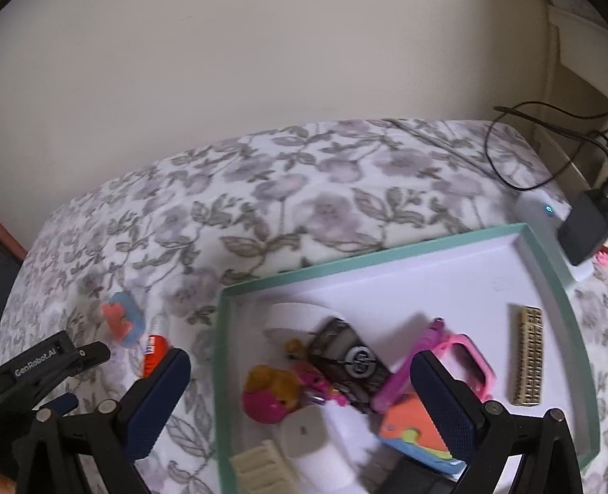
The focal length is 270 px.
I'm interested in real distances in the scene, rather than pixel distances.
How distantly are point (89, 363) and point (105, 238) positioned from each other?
0.310 meters

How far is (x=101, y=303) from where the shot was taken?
27.9 cm

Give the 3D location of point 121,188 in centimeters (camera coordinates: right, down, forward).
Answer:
(-39.1, -13.6, 46.3)

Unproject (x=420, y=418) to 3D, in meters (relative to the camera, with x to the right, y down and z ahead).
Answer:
(0.069, 0.098, 0.119)

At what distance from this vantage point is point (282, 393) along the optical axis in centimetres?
14.8

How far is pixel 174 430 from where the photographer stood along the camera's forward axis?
171mm

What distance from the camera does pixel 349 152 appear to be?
338mm

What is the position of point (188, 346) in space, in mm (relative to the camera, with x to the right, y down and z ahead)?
(-109, 92, 220)

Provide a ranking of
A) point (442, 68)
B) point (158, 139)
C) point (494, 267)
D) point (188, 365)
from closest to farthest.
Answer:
point (188, 365)
point (494, 267)
point (442, 68)
point (158, 139)

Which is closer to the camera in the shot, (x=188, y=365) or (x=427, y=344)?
(x=188, y=365)

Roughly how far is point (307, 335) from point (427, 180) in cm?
22.9

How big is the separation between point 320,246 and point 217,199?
0.166 metres

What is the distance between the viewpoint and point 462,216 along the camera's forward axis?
241mm

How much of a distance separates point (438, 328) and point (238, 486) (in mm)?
188

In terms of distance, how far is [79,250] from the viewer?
0.379 metres

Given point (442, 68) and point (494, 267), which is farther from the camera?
point (442, 68)

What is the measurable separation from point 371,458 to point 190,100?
0.539 metres

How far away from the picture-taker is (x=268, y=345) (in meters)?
0.203

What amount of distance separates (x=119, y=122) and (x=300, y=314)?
1.813 feet

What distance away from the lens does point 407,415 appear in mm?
123

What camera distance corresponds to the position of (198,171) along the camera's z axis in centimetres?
39.9

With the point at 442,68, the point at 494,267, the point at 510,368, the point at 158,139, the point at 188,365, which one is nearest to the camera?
the point at 188,365
